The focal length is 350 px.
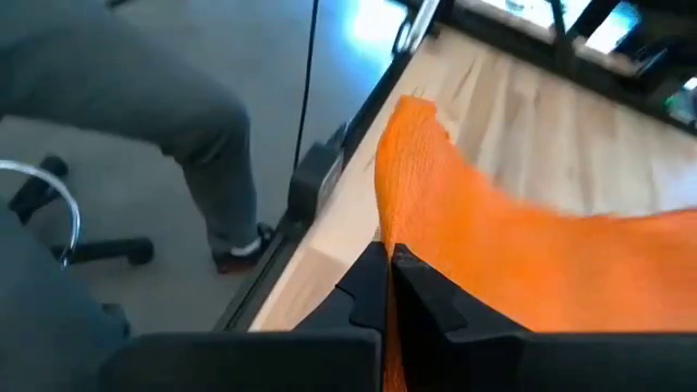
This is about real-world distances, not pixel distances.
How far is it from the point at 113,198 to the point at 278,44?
3.365ft

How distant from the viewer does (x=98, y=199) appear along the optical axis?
1.052 meters

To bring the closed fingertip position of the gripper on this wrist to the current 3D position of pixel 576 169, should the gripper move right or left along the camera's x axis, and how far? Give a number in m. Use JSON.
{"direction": "right", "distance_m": 0.263}

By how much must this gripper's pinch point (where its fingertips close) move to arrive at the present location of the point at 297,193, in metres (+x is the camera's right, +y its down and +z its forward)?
(-0.055, -0.022, 0.163)

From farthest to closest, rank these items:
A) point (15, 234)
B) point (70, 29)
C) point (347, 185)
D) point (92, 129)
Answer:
point (92, 129), point (70, 29), point (15, 234), point (347, 185)

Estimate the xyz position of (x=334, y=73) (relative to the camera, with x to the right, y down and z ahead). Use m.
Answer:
(-0.096, -0.573, 1.625)

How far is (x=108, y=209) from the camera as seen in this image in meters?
1.041

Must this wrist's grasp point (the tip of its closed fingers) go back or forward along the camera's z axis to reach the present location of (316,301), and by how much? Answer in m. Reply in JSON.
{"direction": "forward", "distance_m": 0.157}

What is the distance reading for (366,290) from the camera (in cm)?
7.4

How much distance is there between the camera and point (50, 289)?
372 millimetres

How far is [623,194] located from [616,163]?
2.20 inches

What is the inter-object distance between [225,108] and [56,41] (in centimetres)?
22.1

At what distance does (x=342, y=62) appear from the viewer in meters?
1.682

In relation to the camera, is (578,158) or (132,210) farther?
(132,210)

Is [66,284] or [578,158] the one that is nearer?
[66,284]

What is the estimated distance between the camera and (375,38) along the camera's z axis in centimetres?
187.2

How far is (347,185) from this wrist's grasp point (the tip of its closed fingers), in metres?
0.230

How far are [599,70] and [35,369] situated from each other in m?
0.831

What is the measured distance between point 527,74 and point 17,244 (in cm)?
69.2

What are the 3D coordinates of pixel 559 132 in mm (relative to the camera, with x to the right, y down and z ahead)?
(275, -88, 473)

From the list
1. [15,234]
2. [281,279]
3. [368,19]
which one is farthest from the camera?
[368,19]

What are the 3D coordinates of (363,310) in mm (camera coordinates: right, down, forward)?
(1, 21, 65)

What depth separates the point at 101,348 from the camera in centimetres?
39.5

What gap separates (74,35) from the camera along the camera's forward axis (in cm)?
44.7

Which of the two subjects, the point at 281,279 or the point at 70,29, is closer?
the point at 281,279

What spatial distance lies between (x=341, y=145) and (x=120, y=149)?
3.668 feet

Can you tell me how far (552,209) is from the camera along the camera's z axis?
383mm
